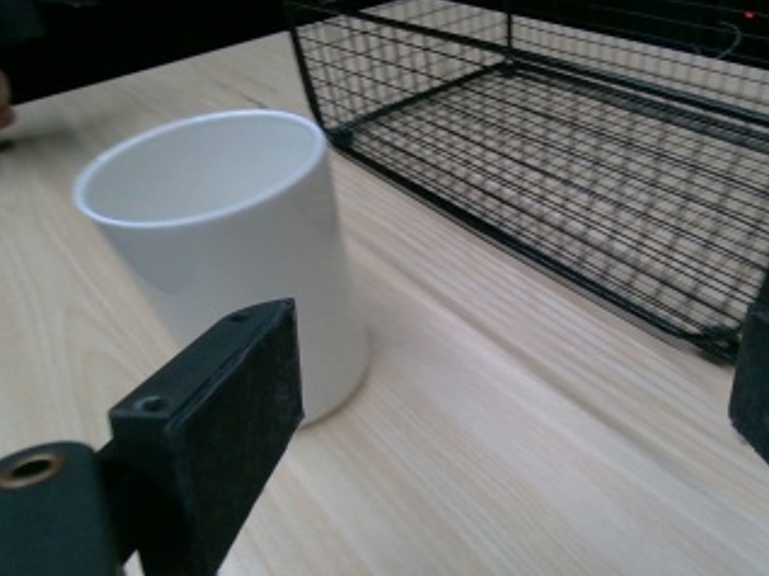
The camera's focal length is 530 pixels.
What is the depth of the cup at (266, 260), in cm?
19.1
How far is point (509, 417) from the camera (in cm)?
20.7
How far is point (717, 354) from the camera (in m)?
0.217
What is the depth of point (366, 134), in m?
0.393
